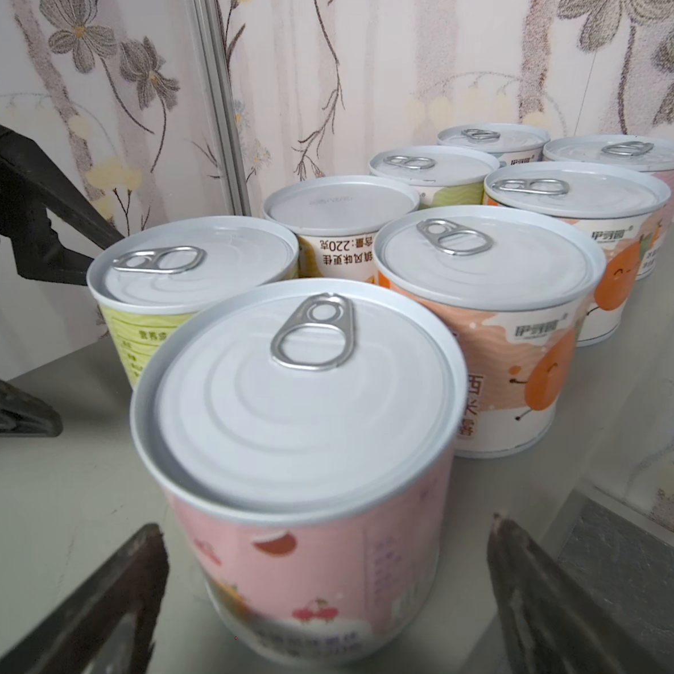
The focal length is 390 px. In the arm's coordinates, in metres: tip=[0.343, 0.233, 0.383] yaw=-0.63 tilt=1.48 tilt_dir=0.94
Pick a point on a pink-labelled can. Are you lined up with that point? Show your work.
Pink-labelled can: pixel (301, 395)
Spot straight below the gripper: (321, 546)
Gap right in the picture: about -0.002 m
Gap up in the picture: about 0.013 m
Picture right, in the arm's axes = (cos(yaw), sin(yaw)) = (cos(-0.63), sin(-0.63)) = (0.808, -0.589)
Picture up, in the arm's axes = (-sin(yaw), cos(yaw)) = (0.589, 0.808)
Move = gap right * picture right + gap up * picture up = -0.002 * (0.808, -0.589) + 0.013 * (0.589, 0.808) = (0.006, 0.012) m
Target = tip + move = (0.343, 0.233) + (0.006, 0.012) = (0.349, 0.245) m
Length of the move = sqrt(0.006^2 + 0.012^2) = 0.013 m
Lined up (within 0.02 m)? 0.013 < 0.02, so yes
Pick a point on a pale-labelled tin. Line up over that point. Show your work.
Pale-labelled tin: pixel (502, 269)
Spot straight below the gripper: (321, 546)
Gap right in the picture: about 0.061 m
Gap up in the picture: about 0.063 m
Picture right, in the arm's axes = (cos(yaw), sin(yaw)) = (cos(-0.63), sin(-0.63)) = (0.808, -0.589)
Picture up, in the arm's axes = (-sin(yaw), cos(yaw)) = (0.589, 0.808)
Move = gap right * picture right + gap up * picture up = 0.061 * (0.808, -0.589) + 0.063 * (0.589, 0.808) = (0.086, 0.015) m
Target = tip + move = (0.343, 0.233) + (0.086, 0.015) = (0.429, 0.248) m
Length of the move = sqrt(0.086^2 + 0.015^2) = 0.087 m
Lined up before moving (within 0.02 m)? 0.087 >= 0.02, so no
